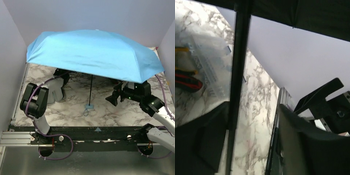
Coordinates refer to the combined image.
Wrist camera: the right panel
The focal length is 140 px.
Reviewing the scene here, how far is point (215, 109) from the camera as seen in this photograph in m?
0.118

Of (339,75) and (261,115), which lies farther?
(339,75)

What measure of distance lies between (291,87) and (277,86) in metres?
0.080

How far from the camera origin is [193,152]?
6.9cm

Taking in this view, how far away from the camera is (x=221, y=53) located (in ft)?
1.661

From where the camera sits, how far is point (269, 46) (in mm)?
721

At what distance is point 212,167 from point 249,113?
413 mm

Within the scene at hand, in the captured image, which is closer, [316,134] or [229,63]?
[316,134]

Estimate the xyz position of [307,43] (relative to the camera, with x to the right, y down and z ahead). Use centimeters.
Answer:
(21.2, -20.9, 67.9)

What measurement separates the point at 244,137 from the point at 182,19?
413mm

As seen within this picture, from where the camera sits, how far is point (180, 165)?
0.062 meters

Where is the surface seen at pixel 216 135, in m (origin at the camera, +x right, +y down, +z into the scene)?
(-0.034, 0.035, 0.104)

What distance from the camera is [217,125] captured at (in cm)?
10.7

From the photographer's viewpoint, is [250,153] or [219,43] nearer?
[250,153]

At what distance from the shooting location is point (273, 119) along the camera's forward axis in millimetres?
623

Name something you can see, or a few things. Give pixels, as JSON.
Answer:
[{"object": "shaft", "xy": [238, 73]}, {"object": "clear plastic case", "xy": [210, 69]}]

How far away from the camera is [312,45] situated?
68.3 centimetres

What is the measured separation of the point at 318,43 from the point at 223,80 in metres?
0.475
